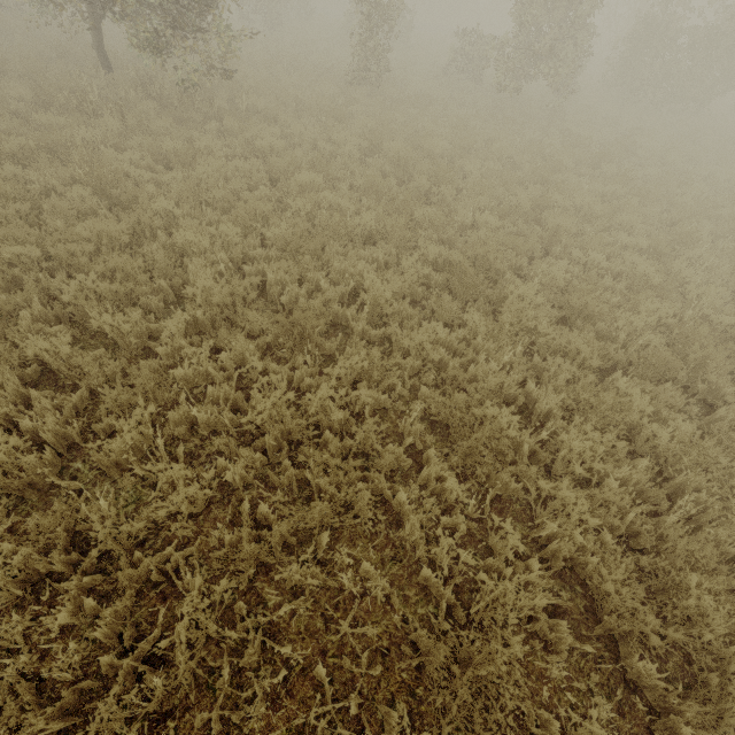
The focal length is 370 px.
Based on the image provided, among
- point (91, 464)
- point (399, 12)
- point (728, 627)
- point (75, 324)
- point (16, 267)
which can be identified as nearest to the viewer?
point (728, 627)

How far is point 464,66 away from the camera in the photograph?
16438mm

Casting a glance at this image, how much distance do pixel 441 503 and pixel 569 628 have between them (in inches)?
57.4

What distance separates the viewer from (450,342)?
203 inches

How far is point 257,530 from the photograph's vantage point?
3.46 metres

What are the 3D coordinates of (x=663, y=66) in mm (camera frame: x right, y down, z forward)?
(13227, -13484, 16438)

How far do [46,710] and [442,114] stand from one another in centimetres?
1638

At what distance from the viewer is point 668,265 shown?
736 cm

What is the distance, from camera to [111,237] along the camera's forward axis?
18.3ft

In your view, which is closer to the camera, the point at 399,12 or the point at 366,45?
the point at 399,12

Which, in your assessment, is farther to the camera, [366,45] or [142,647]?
[366,45]

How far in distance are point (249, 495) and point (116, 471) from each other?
4.28 feet

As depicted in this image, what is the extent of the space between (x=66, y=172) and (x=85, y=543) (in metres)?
7.18

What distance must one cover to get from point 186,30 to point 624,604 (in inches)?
559

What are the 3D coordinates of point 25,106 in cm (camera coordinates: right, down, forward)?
(-816, -624, 878)

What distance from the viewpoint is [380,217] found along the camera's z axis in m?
7.13

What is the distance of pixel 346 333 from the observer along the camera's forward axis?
539 cm

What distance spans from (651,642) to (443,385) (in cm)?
294

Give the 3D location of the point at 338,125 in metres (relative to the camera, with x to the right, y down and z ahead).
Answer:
(-0.81, -6.71, 10.20)

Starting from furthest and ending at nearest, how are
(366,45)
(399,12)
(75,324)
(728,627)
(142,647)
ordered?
(366,45)
(399,12)
(75,324)
(728,627)
(142,647)

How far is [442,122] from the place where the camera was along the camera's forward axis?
12.1m

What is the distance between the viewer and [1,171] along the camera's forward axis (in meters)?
6.43

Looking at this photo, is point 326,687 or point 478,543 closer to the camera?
point 326,687
